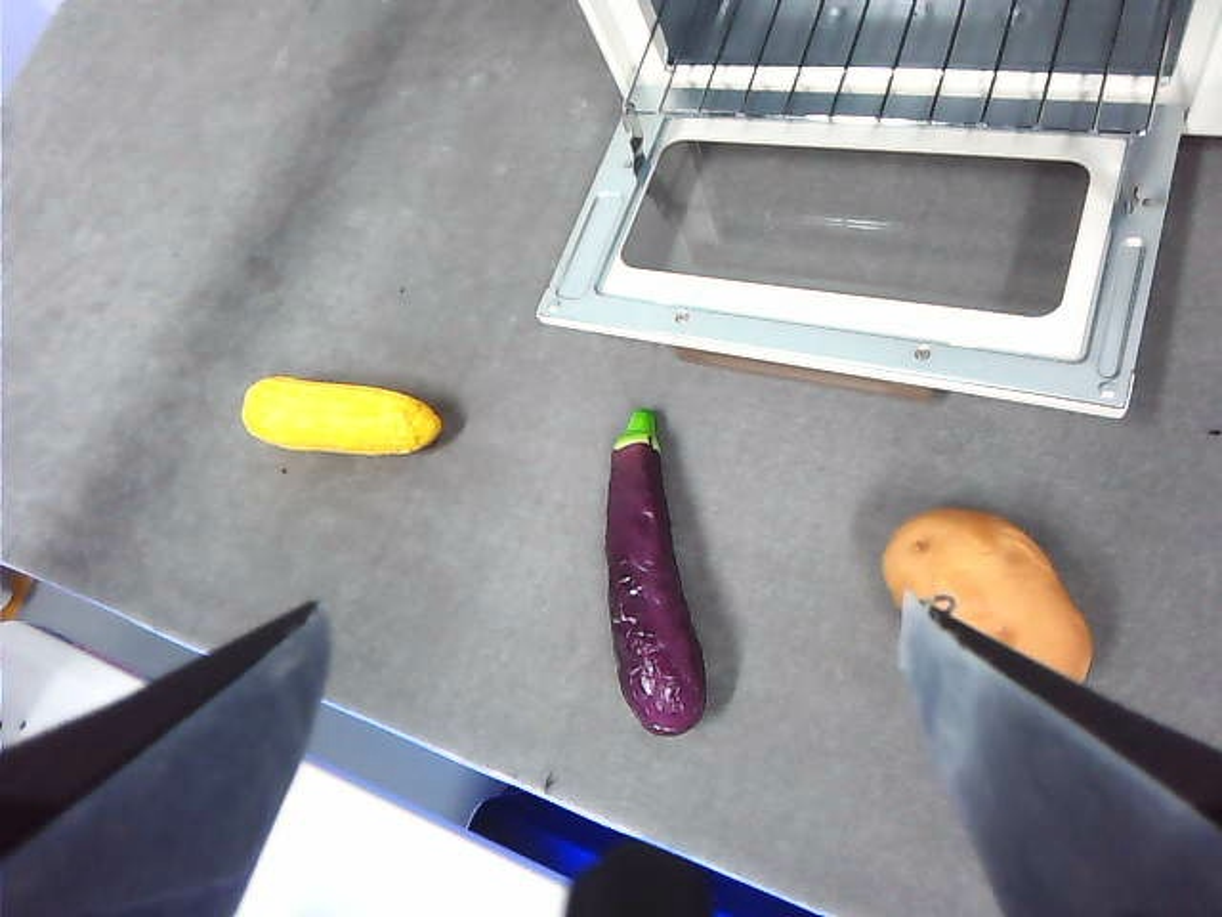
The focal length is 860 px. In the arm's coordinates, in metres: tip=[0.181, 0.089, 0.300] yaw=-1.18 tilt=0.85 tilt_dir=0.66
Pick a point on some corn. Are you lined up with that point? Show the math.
Corn: pixel (340, 413)
Spot straight below the gripper: (807, 781)
Error right in the image ≈ -0.244 m
Error up in the image ≈ 0.197 m
Image right, in the arm's axes = (cos(yaw), sin(yaw)) = (cos(-1.18), sin(-1.18)) = (0.381, -0.925)
Image up, in the arm's axes = (-sin(yaw), cos(yaw)) = (0.925, 0.381)
Move = error right × image right + error up × image up = -0.244 × (0.381, -0.925) + 0.197 × (0.925, 0.381) = (0.089, 0.301) m
New position = tip + move = (0.181, 0.089) + (0.089, 0.301) = (0.270, 0.390) m
Distance to move = √(0.089² + 0.301²) = 0.314 m
Lined up (within 0.02 m)? 0.314 ≥ 0.02, so no
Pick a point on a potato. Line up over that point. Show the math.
Potato: pixel (988, 591)
Spot straight below the gripper: (807, 781)
Error right in the image ≈ 0.081 m
Error up in the image ≈ 0.064 m
Image right, in the arm's axes = (cos(yaw), sin(yaw)) = (cos(-1.18), sin(-1.18)) = (0.381, -0.925)
Image up, in the arm's axes = (-sin(yaw), cos(yaw)) = (0.925, 0.381)
Move = error right × image right + error up × image up = 0.081 × (0.381, -0.925) + 0.064 × (0.925, 0.381) = (0.090, -0.051) m
New position = tip + move = (0.181, 0.089) + (0.090, -0.051) = (0.271, 0.038) m
Distance to move = √(0.090² + (-0.051)²) = 0.103 m
Lined up to begin with (within 0.02 m)? 0.103 ≥ 0.02, so no
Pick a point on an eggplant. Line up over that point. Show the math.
Eggplant: pixel (650, 575)
Spot straight below the gripper: (807, 781)
Error right in the image ≈ -0.062 m
Error up in the image ≈ 0.087 m
Image right, in the arm's axes = (cos(yaw), sin(yaw)) = (cos(-1.18), sin(-1.18)) = (0.381, -0.925)
Image up, in the arm's axes = (-sin(yaw), cos(yaw)) = (0.925, 0.381)
Move = error right × image right + error up × image up = -0.062 × (0.381, -0.925) + 0.087 × (0.925, 0.381) = (0.057, 0.090) m
New position = tip + move = (0.181, 0.089) + (0.057, 0.090) = (0.238, 0.179) m
Distance to move = √(0.057² + 0.090²) = 0.107 m
Lined up to begin with (within 0.02 m)? 0.107 ≥ 0.02, so no
